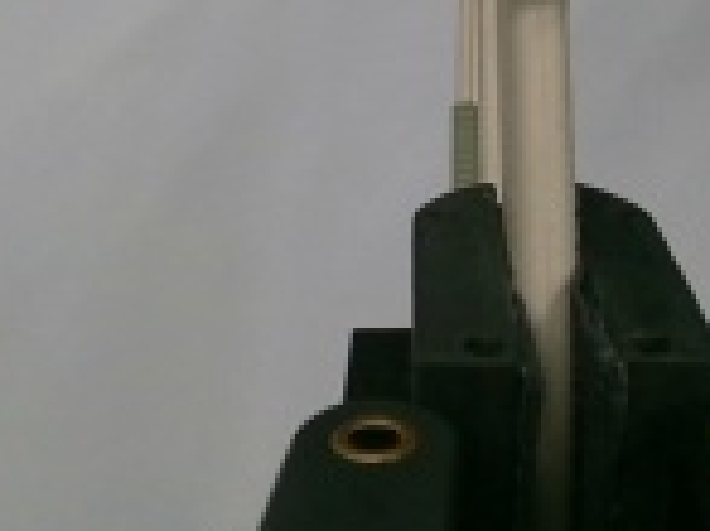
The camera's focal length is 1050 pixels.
Please report the distance between the lens and the point at 326,36. Answer: approx. 0.410 m
Straight-line distance, the point at 437,185 to the point at 306,224? Answer: approx. 0.047 m
Tell me the distance between the camera and the point at 702,518. Answer: approx. 0.074 m
0.2 m — is the point at 123,369 closer than that to the camera? True or false? Answer: false
Work out how far the point at 330,185 is from the point at 702,518. Answer: approx. 0.296 m
